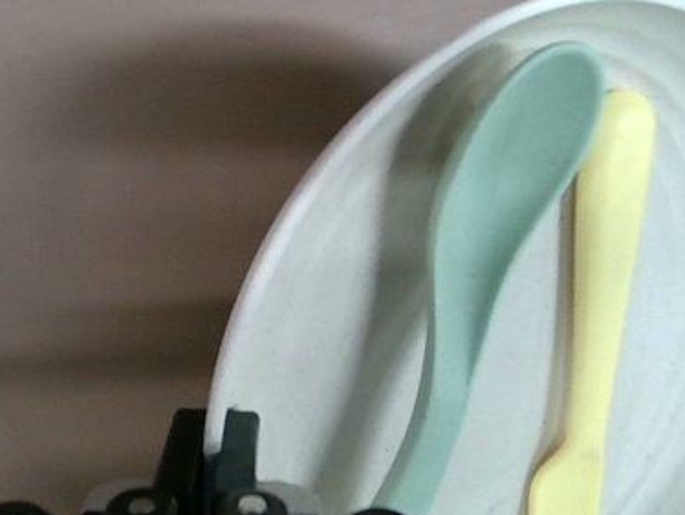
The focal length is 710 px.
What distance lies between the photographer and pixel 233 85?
0.741 ft

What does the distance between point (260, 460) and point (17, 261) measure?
0.104m

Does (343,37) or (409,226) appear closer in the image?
(409,226)

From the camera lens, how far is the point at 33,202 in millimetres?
210

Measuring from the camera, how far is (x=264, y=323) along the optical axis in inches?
6.19

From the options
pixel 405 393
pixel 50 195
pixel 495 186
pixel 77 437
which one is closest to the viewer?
pixel 495 186

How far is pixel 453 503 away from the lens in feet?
0.699

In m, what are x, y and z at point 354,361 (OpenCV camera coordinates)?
(0.002, 0.025, 0.178)

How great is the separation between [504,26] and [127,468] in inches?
7.47

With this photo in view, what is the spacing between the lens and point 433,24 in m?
0.249

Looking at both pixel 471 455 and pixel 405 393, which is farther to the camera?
pixel 471 455

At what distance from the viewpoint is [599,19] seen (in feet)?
0.525

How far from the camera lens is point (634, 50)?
17.5cm

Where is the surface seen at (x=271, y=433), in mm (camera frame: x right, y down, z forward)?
(-17, 41, 168)

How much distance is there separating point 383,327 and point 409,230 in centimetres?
2.5

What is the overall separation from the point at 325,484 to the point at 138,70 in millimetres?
133

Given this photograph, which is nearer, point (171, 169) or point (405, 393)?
point (405, 393)

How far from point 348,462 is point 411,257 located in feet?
0.179

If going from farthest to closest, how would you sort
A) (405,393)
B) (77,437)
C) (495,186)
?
1. (77,437)
2. (405,393)
3. (495,186)

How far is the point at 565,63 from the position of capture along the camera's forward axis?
0.159m

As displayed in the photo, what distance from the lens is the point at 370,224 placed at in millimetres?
167

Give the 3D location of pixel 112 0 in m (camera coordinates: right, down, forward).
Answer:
(-0.070, -0.078, 0.204)

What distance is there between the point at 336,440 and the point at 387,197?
0.204 ft
